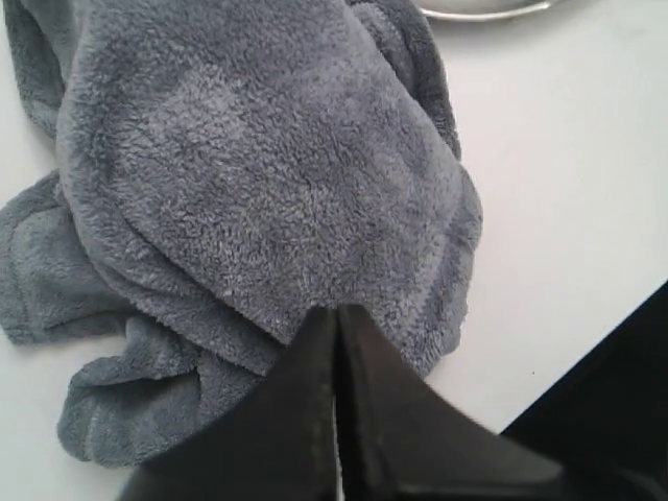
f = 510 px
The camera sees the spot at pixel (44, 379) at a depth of 310 mm.
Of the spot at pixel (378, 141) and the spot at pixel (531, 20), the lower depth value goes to the spot at pixel (378, 141).
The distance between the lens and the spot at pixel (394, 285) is 209 mm.
